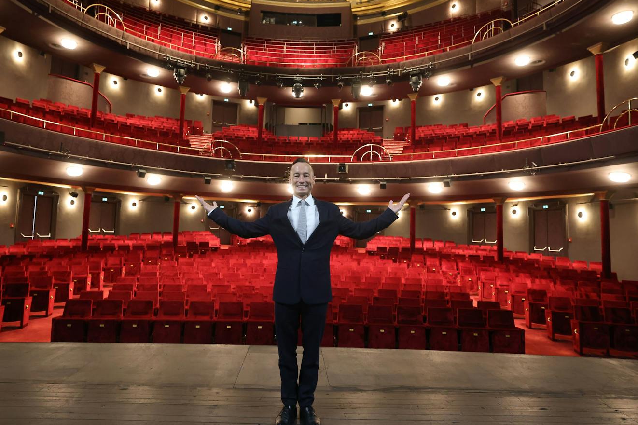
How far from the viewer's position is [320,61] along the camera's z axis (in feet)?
65.7

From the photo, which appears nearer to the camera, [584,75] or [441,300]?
[441,300]

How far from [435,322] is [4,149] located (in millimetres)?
10897

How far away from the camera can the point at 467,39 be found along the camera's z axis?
57.2 ft

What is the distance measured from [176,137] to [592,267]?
1638 centimetres

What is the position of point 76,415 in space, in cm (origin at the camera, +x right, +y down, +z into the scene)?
(-130, 109, 198)

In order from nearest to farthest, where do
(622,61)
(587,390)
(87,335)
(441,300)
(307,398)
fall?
(307,398)
(587,390)
(87,335)
(441,300)
(622,61)

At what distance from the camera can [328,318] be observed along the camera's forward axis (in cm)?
572

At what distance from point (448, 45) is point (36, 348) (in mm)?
19389

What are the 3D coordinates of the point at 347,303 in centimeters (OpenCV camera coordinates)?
(46, 149, 614)

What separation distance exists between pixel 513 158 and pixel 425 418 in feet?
36.6

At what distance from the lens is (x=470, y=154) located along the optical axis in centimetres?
1313

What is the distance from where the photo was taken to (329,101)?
18137 mm

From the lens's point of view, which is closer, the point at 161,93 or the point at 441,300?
the point at 441,300

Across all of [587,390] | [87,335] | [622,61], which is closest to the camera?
[587,390]

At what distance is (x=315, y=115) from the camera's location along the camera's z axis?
73.3ft

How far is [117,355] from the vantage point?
2.85m

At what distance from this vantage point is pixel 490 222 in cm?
1728

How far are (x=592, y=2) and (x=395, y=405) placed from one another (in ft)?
39.3

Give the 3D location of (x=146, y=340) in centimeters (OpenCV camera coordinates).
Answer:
(-251, 186, 535)

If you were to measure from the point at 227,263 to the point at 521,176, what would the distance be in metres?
9.07

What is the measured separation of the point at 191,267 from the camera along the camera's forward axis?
971 centimetres

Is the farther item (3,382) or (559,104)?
(559,104)
